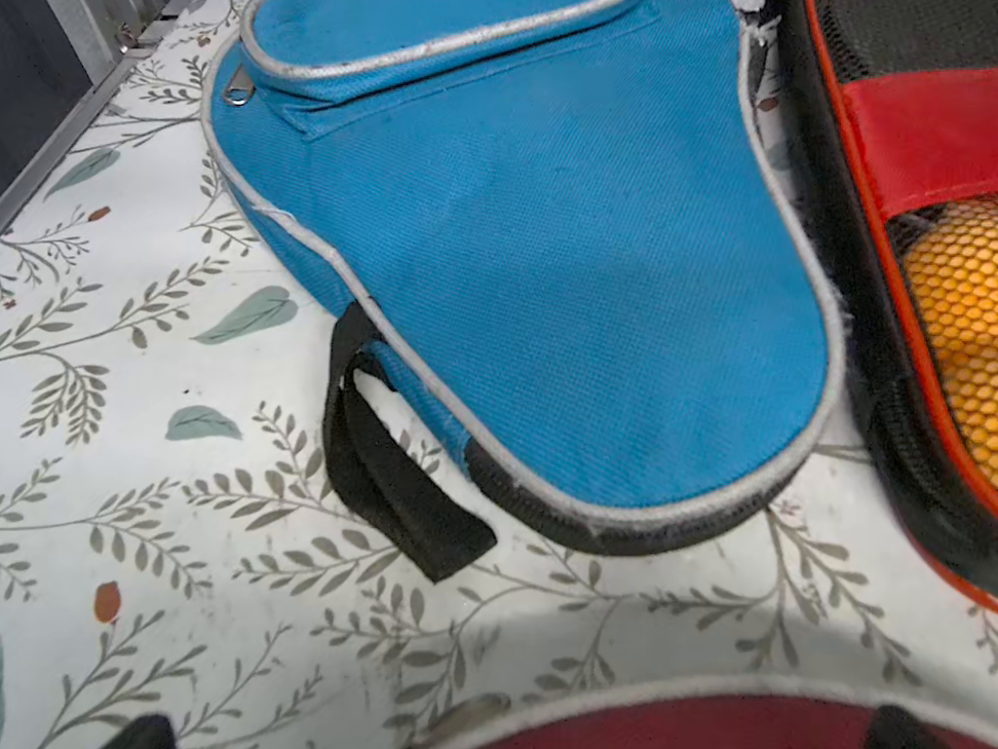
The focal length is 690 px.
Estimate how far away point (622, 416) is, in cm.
15.3
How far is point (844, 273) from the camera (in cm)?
18.7
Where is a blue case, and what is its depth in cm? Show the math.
Location: (484, 139)
Edge pixels: (329, 308), (770, 175)
Apparent size = √((770 − 329)² + (308 − 175)²) = 461 px
Physical size ≈ 12.9 cm
Distance = focal length × physical size / apparent size = 690 × 12.9 / 461 = 19.3 cm
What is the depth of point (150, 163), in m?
0.278
